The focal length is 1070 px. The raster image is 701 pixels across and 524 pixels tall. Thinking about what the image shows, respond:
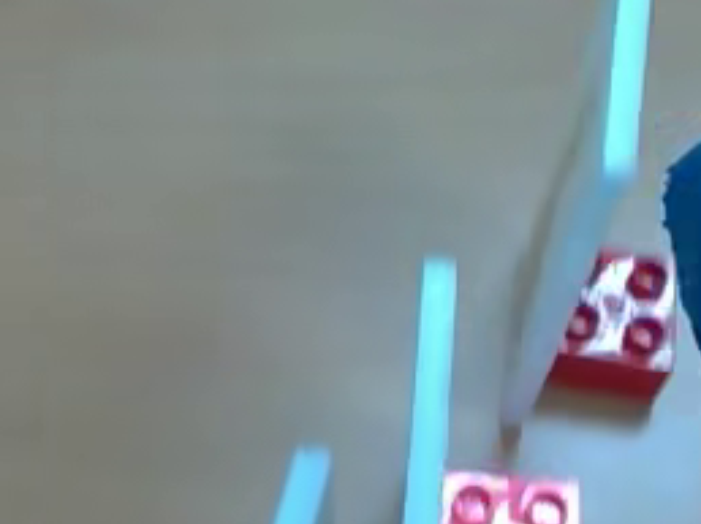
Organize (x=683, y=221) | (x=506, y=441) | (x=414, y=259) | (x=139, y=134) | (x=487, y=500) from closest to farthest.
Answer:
(x=683, y=221) < (x=487, y=500) < (x=506, y=441) < (x=414, y=259) < (x=139, y=134)

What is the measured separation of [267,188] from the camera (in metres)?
0.310

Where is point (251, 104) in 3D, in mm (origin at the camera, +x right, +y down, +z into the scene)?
(-30, -49, 327)

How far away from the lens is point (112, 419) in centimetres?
27.5

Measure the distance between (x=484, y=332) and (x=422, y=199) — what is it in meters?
0.046

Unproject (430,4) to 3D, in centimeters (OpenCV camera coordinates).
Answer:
(2.7, -8.6, 34.7)

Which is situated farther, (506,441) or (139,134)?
(139,134)

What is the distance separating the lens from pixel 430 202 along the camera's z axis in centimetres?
30.6

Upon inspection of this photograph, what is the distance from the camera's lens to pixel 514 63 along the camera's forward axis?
0.332 m

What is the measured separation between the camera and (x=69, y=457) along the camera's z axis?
0.887ft

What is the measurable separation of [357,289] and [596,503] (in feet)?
0.273

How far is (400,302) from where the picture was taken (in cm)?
29.0

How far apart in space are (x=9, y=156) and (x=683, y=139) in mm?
201

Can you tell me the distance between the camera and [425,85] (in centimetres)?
32.8

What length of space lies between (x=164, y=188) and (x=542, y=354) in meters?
0.131

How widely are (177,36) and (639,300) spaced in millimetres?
171

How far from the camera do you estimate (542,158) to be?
313mm

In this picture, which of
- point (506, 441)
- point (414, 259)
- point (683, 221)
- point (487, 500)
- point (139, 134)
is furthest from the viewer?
point (139, 134)

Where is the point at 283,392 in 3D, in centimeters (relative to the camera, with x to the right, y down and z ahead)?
(-1.7, 3.3, 27.8)

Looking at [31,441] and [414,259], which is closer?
[31,441]

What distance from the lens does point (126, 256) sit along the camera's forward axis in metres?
0.299

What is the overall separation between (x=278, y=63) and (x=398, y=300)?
9.2 centimetres
